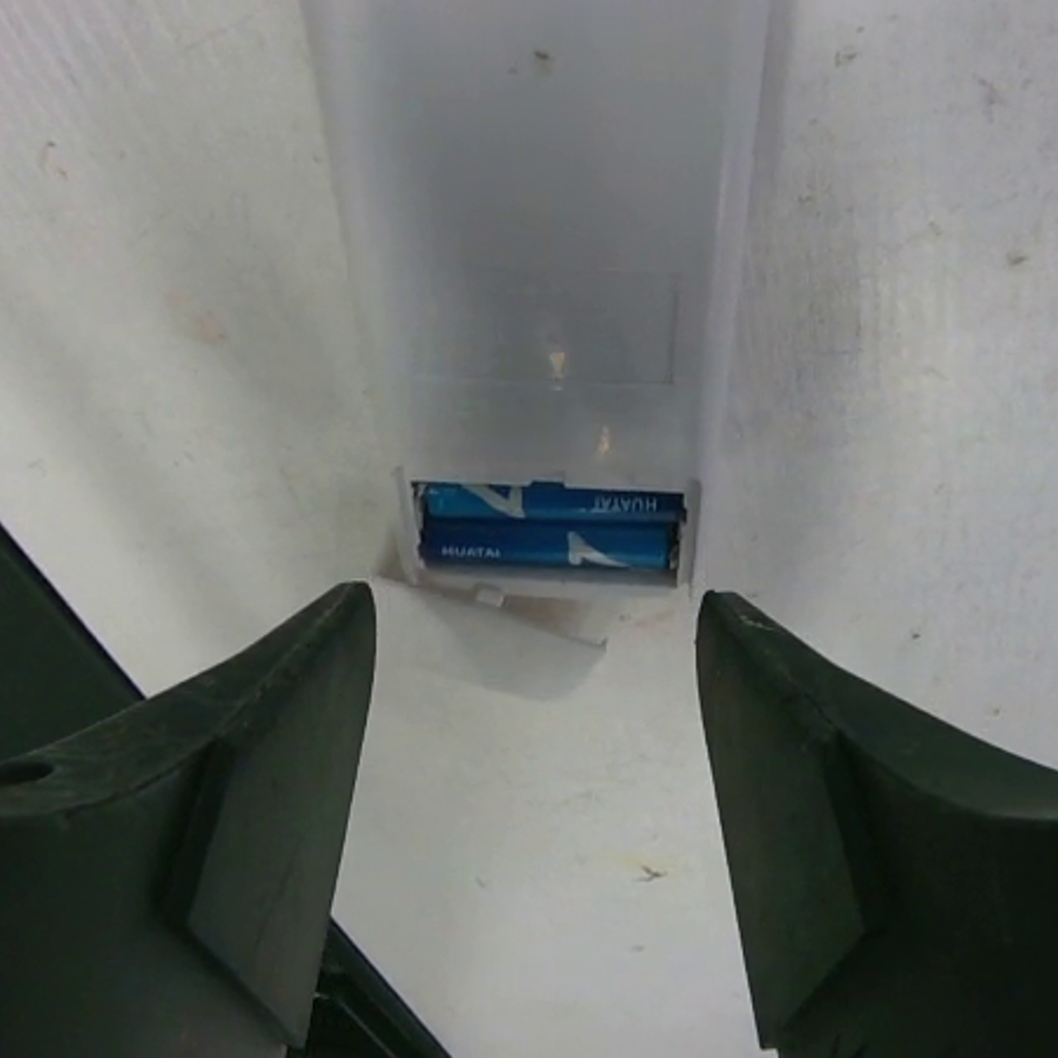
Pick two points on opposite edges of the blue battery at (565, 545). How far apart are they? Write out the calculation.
True span ≈ 4.4 cm
Opposite edges: (421, 542), (670, 548)
Span in the image = √((670 − 421)² + (548 − 542)²) = 249 px
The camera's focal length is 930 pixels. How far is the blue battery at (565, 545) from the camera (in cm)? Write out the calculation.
Distance = focal length × true span / span in the image = 930 × 4.4 / 249 = 16.4 cm
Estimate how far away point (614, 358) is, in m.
0.130
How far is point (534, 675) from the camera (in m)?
0.205
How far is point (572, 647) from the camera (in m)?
0.198
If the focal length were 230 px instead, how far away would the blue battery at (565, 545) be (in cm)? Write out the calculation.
Distance = focal length × true span / span in the image = 230 × 4.4 / 249 = 4.1 cm
